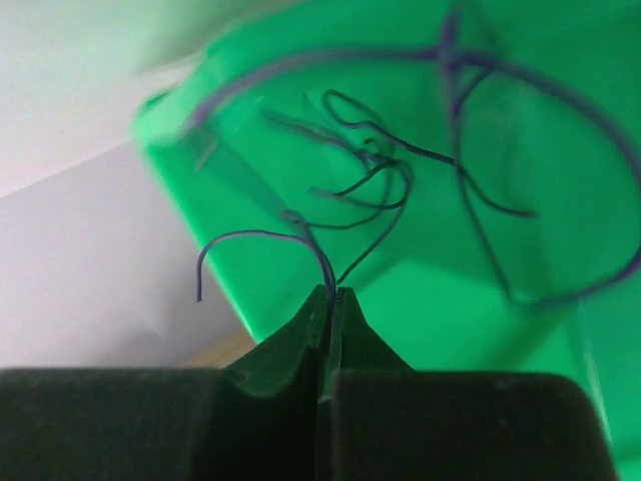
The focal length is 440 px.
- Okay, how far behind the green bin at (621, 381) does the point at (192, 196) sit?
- The gap is 6.0 cm.
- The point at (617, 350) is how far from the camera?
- Roughly 12.3 cm from the viewpoint.
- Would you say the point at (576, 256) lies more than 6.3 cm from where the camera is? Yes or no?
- yes
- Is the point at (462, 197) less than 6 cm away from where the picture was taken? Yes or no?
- no
